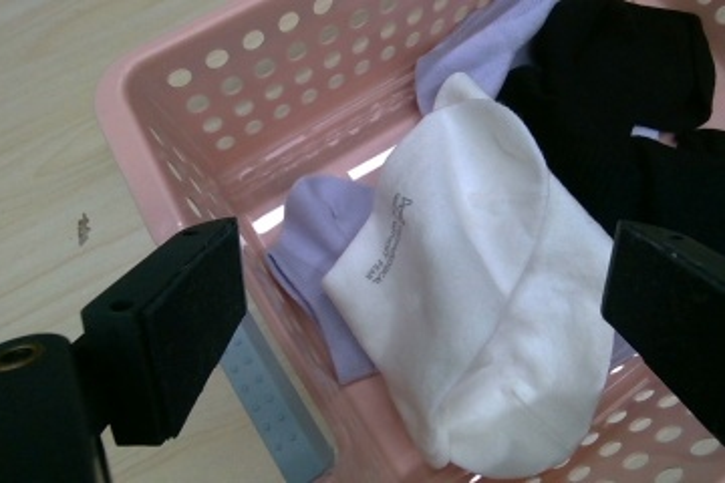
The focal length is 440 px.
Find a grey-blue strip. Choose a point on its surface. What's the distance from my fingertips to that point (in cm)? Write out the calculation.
Where the fingertips would meet: pixel (433, 249), depth: about 11.2 cm
Grey-blue strip: pixel (268, 393), depth: about 11.9 cm
Ahead = object depth - fingertip depth = 11.9 - 11.2 = 0.7 cm
Right of the fingertips: about -4.4 cm
Down from the fingertips: about 3.9 cm
Straight-line distance = sqrt(ahead^2 + right^2 + down^2) = sqrt(0.7^2 + (-4.4)^2 + 3.9^2) = 5.9 cm
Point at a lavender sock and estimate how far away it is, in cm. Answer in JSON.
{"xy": [315, 228], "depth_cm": 20.2}
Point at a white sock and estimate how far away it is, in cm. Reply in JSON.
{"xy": [472, 302], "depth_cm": 15.7}
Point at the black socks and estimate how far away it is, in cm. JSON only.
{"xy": [623, 121], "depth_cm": 21.1}
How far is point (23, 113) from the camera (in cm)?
22.7
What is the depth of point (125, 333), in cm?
6.3
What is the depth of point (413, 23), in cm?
20.8
